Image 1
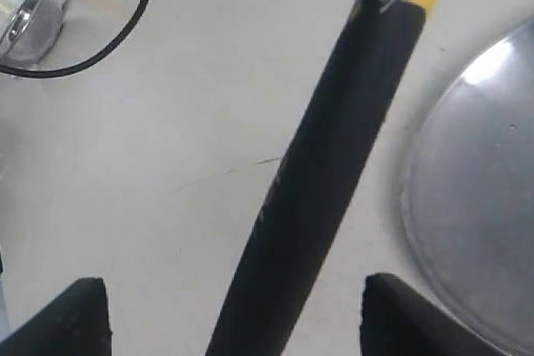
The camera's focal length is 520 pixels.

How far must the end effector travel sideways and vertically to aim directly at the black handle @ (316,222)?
Right 1.9 centimeters, then up 1.8 centimeters
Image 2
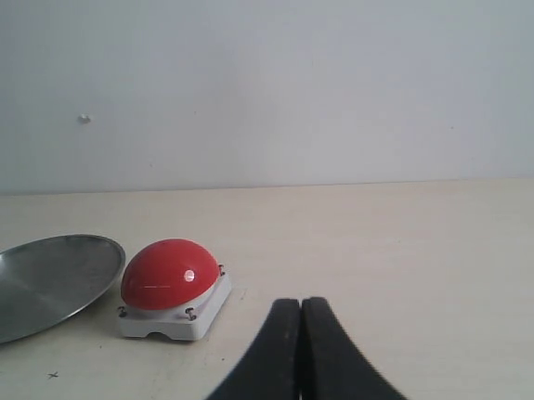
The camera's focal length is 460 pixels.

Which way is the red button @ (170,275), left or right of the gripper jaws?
Left
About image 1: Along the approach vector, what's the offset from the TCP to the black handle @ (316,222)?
About 1.0 centimeters
